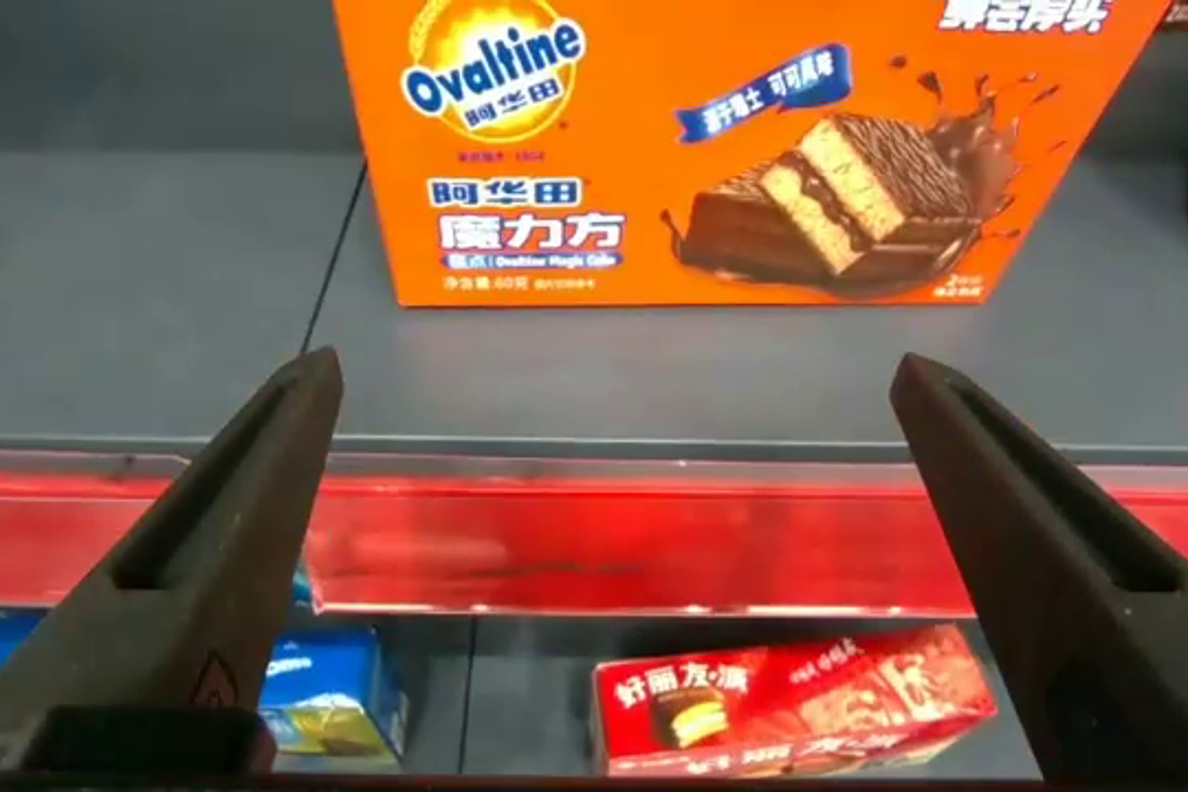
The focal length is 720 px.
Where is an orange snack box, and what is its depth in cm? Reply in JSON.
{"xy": [729, 146], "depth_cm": 18.2}
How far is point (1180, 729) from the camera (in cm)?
6.5
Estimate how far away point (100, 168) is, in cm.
26.5
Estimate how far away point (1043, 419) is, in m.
0.198
